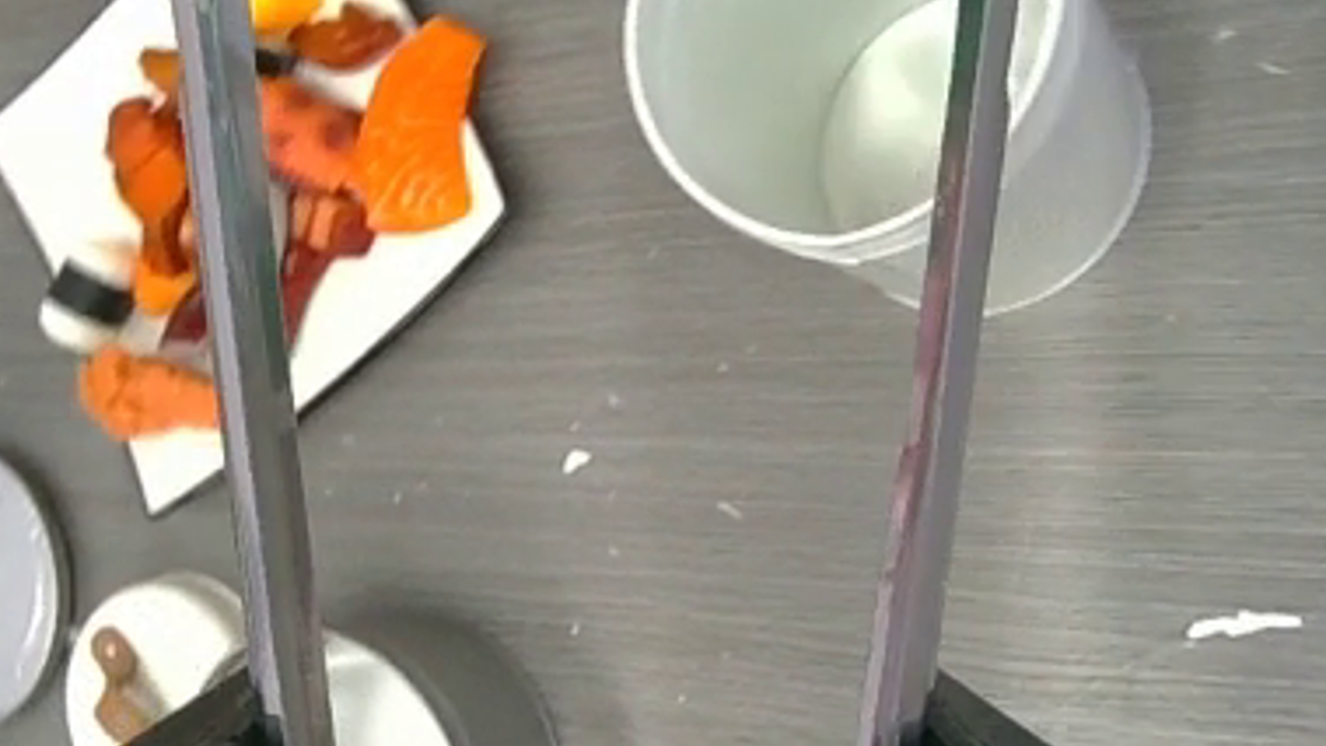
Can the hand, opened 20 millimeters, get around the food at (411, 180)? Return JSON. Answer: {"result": false}
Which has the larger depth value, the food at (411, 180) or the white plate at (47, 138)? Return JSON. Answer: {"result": "white plate"}
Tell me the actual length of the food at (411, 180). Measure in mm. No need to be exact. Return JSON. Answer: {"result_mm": 76}
